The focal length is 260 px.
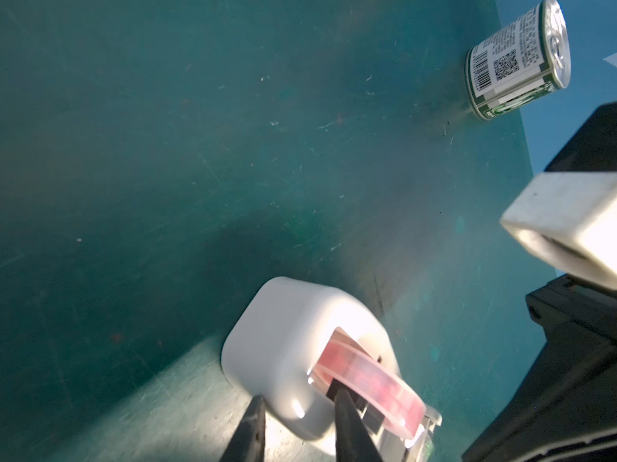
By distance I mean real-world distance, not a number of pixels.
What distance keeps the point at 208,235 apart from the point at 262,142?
52 mm

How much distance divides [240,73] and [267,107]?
1.9 cm

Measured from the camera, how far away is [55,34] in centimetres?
9.1

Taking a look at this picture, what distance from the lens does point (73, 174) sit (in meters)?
0.091

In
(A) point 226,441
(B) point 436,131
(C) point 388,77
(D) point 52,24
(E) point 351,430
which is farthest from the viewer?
(B) point 436,131

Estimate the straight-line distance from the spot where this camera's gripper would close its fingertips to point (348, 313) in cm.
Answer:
3.0

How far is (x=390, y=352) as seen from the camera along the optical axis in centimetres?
11.5

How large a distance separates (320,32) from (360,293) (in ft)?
0.502

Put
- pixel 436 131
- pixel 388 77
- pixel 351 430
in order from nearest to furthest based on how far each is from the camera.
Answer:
pixel 351 430 < pixel 388 77 < pixel 436 131

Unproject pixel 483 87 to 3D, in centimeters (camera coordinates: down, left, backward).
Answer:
(-12.8, -16.7, -25.5)

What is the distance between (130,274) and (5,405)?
4.9 centimetres

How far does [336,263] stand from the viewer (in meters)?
0.156

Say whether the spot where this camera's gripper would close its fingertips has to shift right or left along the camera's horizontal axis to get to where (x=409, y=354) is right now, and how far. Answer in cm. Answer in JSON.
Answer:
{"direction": "right", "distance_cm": 7.6}

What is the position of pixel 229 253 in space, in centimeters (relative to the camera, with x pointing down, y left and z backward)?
(1.0, 3.7, -12.1)

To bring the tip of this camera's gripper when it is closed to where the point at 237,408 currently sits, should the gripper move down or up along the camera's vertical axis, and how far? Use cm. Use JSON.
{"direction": "down", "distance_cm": 2.5}

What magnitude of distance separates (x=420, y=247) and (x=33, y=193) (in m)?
0.218

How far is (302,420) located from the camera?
0.281 ft

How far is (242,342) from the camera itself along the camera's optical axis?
10.9cm

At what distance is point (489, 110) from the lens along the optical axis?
0.870 ft

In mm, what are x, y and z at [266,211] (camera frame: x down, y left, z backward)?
(-9, 22, -132)

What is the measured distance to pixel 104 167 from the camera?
0.096 meters

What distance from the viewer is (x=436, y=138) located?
224mm

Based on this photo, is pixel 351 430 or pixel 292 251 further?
pixel 292 251

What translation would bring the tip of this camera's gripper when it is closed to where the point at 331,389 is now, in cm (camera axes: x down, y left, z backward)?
(0.4, -1.1, -0.3)

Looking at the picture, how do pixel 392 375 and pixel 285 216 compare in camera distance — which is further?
pixel 285 216

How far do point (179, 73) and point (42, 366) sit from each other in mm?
116
